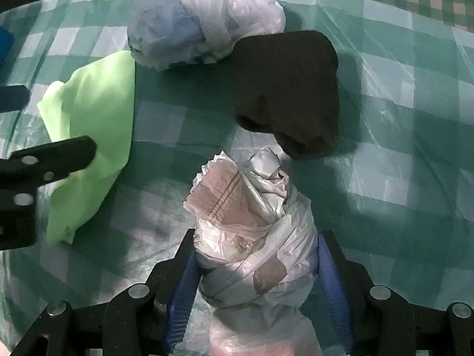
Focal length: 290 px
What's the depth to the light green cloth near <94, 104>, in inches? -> 6.8in or so.
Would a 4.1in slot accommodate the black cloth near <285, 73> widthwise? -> Yes
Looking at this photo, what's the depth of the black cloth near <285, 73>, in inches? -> Roughly 4.6in from the viewpoint.
